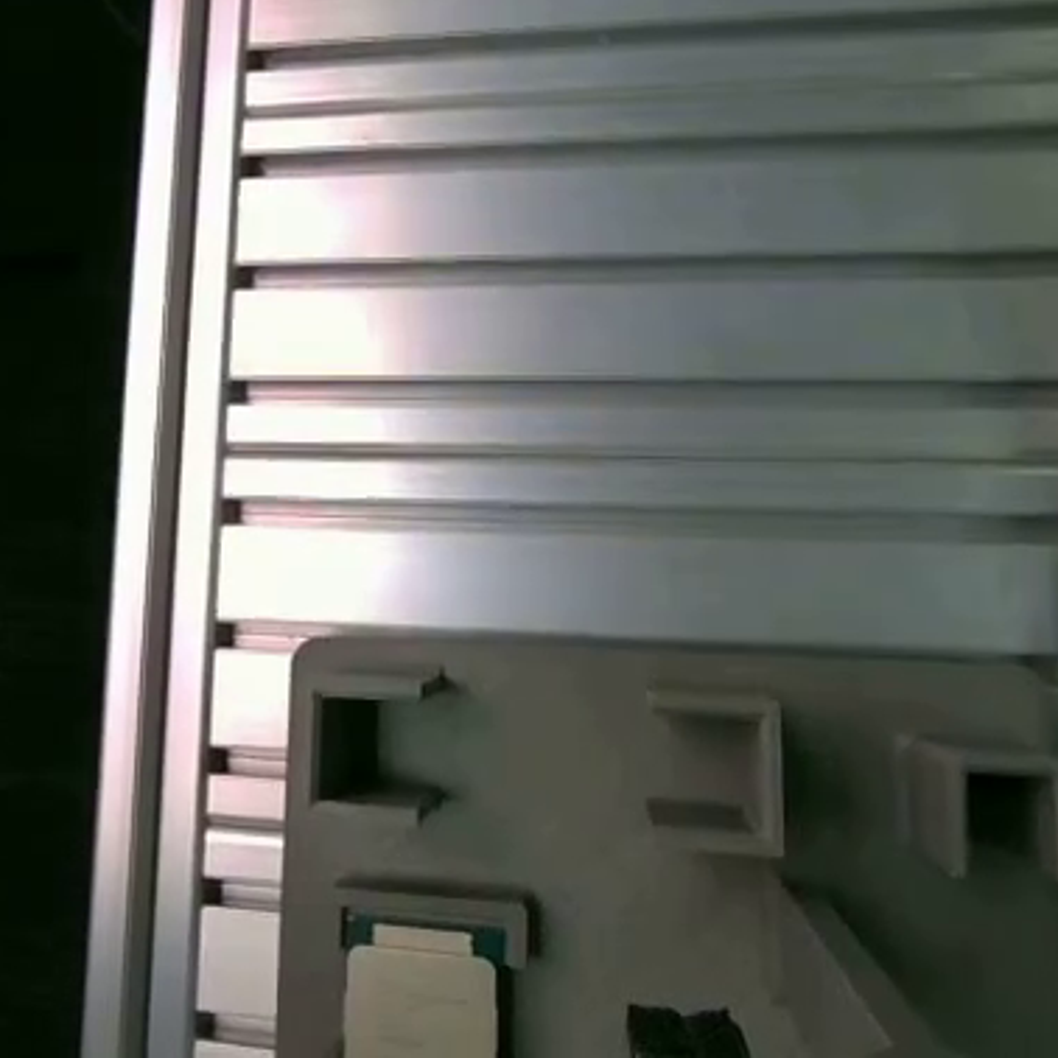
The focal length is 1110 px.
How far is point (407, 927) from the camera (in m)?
0.33
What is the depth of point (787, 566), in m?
0.33
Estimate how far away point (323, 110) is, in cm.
36.3
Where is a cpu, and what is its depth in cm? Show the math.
Position in the image: (424, 989)
Opposite edges: (345, 989), (496, 989)
Span in pixels = 496 - 345 = 151 px
True span ≈ 4.4 cm
Depth = focal length · true span / span in pixels = 1110 · 4.4 / 151 = 32.3 cm
